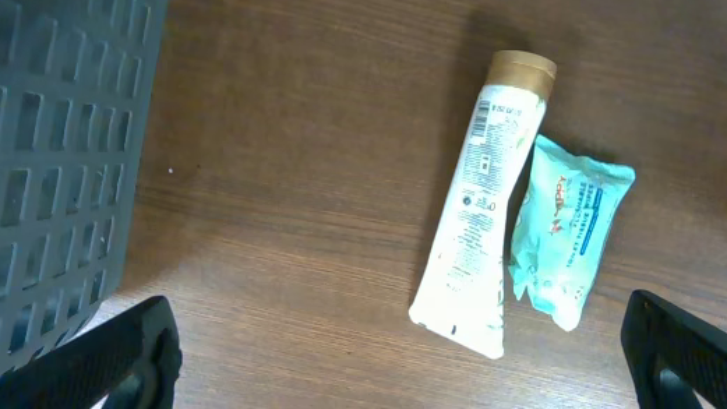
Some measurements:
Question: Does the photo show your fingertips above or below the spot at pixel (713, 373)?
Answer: Above.

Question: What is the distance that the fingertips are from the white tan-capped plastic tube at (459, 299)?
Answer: 242 millimeters.

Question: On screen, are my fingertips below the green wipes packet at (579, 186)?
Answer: Yes.

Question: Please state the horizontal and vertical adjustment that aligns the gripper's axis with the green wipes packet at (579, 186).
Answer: 125 millimeters to the right, 86 millimeters down.

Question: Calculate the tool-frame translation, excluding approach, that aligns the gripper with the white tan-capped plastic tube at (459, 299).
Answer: 41 millimeters to the right, 161 millimeters down.

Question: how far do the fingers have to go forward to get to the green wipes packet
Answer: 208 millimeters.

